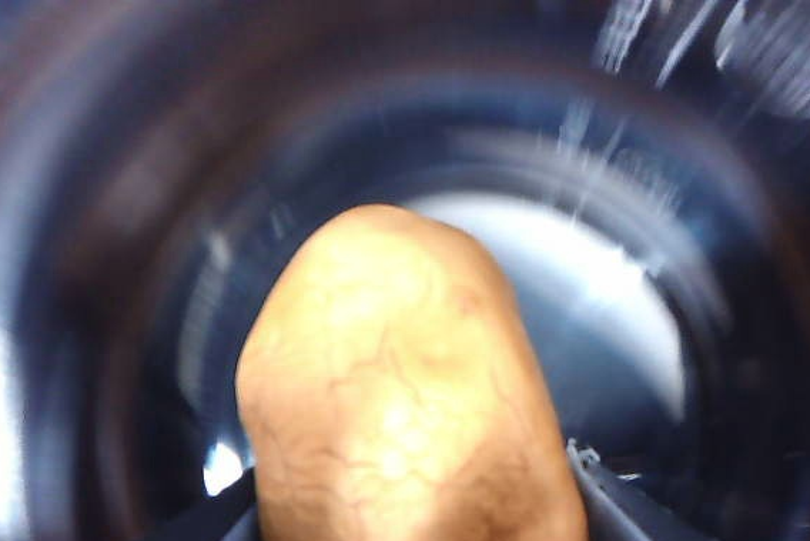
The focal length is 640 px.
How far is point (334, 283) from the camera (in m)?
0.097
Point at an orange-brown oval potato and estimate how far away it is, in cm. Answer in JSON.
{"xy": [408, 457], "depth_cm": 8.6}
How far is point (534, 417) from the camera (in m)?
0.097
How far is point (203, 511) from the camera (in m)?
0.099
